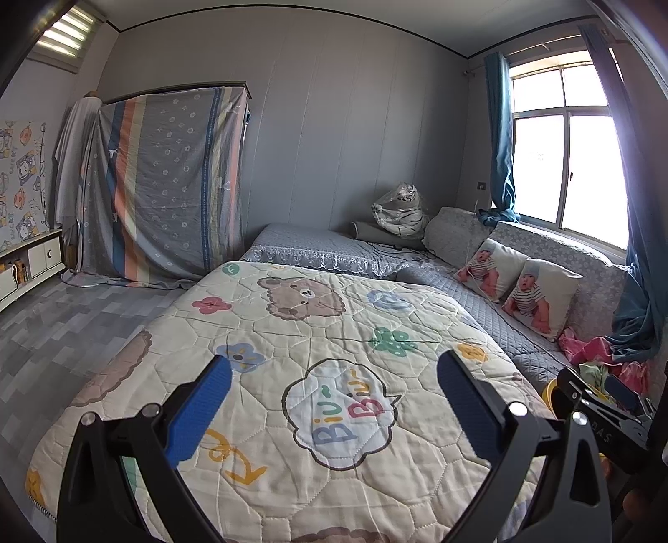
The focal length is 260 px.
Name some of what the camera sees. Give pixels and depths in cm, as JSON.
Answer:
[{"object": "quilt", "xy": [292, 334], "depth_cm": 45.1}]

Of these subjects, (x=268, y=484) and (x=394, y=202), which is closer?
(x=268, y=484)

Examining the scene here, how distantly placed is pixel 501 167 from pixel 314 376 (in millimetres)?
2214

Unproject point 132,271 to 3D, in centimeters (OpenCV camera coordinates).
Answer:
(-174.2, -11.0, 172.0)

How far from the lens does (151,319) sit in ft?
4.408

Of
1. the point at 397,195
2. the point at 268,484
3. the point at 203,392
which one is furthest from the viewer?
the point at 397,195

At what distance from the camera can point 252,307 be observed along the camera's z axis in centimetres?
51.5

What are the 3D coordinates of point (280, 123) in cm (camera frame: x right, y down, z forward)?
(-50.6, -151.1, 203.4)

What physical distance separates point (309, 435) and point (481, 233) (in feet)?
6.471

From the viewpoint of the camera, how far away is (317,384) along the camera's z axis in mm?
337

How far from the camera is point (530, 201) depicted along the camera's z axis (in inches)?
65.92

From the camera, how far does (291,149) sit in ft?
7.057

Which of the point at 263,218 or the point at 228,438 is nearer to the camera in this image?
the point at 228,438

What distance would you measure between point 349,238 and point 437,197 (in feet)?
3.849

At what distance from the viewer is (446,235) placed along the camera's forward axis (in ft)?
6.879

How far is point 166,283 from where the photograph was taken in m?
1.784

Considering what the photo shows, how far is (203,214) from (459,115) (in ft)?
9.305

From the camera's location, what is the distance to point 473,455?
0.225m
